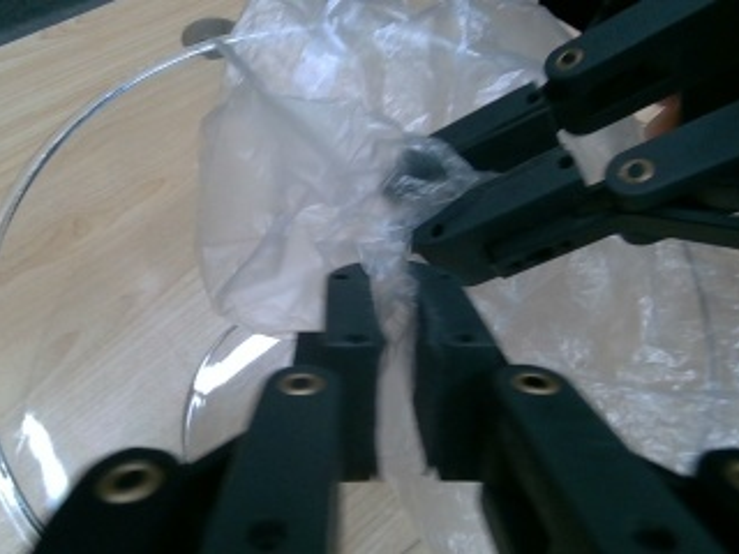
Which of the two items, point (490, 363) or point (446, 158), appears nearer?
point (490, 363)

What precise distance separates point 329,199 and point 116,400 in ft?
0.623

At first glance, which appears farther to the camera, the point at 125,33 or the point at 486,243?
the point at 125,33

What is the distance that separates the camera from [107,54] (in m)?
0.360

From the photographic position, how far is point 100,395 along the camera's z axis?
0.240 metres

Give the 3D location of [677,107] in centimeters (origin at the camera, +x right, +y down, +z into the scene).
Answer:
(6.9, -3.8, 11.7)

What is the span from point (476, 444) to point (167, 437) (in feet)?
0.655

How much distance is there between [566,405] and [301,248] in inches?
2.69

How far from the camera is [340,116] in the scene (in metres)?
0.114

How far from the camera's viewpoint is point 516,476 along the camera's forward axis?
6.7 cm

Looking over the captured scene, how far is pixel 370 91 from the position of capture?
0.137 metres

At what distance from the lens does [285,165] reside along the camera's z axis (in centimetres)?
12.2

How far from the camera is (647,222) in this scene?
0.320ft

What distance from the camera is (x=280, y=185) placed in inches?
4.81

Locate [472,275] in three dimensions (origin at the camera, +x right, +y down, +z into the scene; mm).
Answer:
(20, 0, 102)

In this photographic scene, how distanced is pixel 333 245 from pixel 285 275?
0.052ft

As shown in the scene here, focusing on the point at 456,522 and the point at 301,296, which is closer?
the point at 301,296

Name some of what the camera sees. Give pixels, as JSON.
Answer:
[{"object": "glass bowl", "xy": [3, 287]}]
